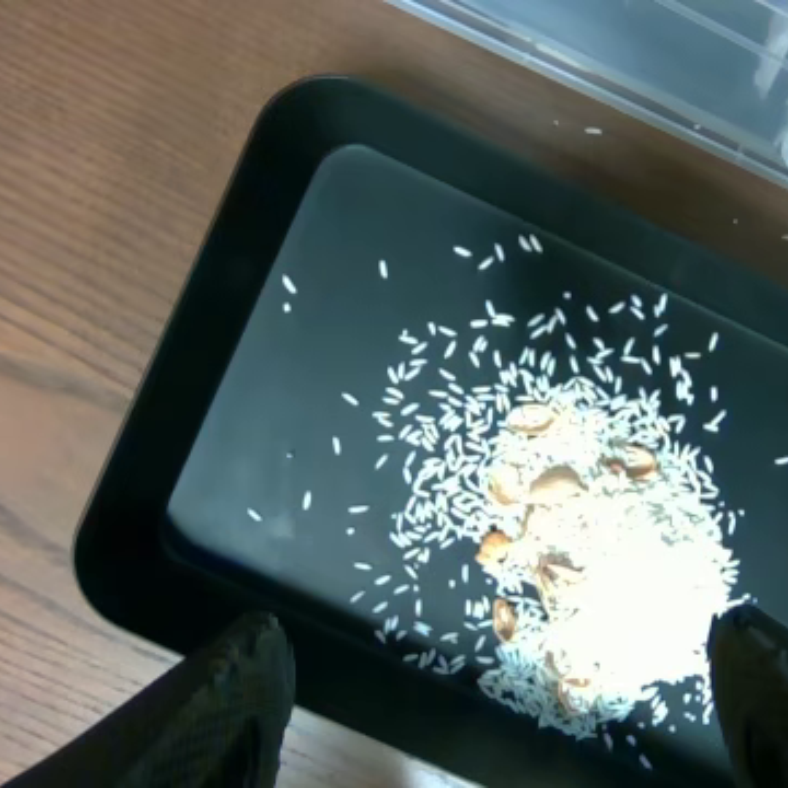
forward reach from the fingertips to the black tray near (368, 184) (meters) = 0.189
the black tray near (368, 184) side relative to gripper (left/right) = left
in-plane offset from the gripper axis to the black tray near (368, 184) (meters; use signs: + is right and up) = -0.044, 0.028
